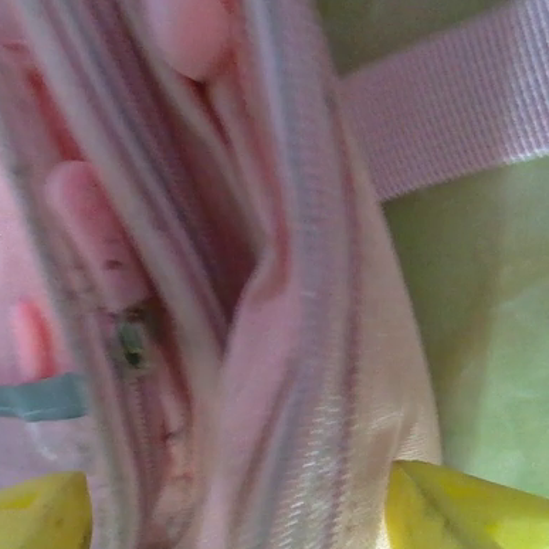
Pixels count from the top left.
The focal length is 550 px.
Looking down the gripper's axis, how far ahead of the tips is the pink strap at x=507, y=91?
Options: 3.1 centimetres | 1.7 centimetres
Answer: 3.1 centimetres
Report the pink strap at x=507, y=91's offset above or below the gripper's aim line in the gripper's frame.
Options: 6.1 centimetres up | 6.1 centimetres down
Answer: 6.1 centimetres up
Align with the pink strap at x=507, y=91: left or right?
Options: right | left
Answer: right
